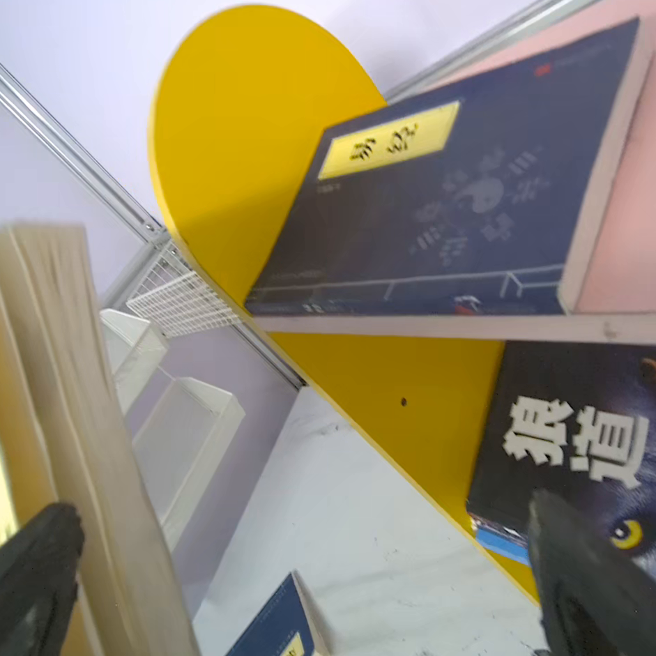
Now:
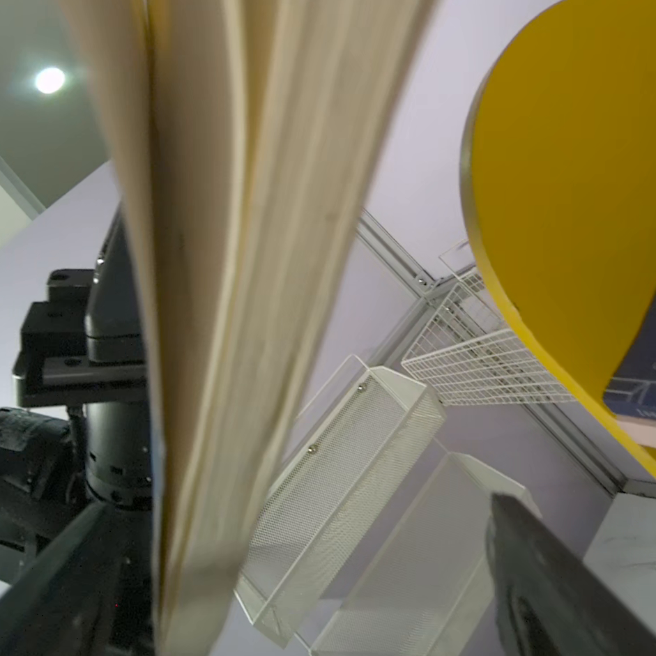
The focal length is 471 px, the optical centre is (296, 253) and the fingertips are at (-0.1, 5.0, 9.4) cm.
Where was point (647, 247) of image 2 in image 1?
[277, 200]
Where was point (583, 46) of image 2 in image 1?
[235, 50]
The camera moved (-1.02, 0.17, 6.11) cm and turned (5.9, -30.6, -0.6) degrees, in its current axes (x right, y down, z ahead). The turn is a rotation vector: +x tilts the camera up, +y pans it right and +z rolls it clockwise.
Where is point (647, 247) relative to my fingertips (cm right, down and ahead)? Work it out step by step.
Match in image 1: (277, 200)
Lens distortion: small
With the camera's turn undone = (277, 200) rotated by (-5.9, 30.6, 0.6) degrees = (549, 247)
Shift in x = 549 - 647 = -98 px
Pixels from centre = 549 - 296 = 253 px
Depth = (focal length * move right - pixels from centre * move ahead) / shift = (471 * (-1.02) - 253 * 6.11) / (-98) = (-480.42 - 1545.83) / (-98) = -2026.25 / (-98) = 20.7 cm
Right of the camera = (x - centre x) * depth / focal length = (647 - 296) * 20.7 / 471 = 15.4 cm
Down from the camera = (y - centre y) * depth / focal length = (247 - 253) * 20.7 / 471 = -0.3 cm
Offset = (right, down, depth) - fingertips = (15.4, -0.3, 20.7) - (-0.1, 5.0, 9.4) = (15.5, -5.3, 11.3) cm
Would closing now pinch that exact spot? no
